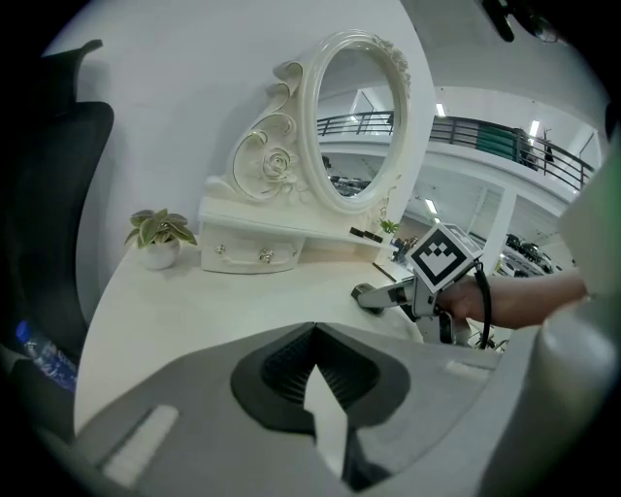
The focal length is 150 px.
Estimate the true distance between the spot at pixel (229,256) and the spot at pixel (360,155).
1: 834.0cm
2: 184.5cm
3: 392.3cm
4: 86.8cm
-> 3
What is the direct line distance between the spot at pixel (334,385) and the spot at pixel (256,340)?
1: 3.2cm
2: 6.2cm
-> 2
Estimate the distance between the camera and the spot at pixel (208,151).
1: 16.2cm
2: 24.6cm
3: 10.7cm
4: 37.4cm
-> 2
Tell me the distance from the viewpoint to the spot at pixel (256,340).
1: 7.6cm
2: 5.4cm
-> 1
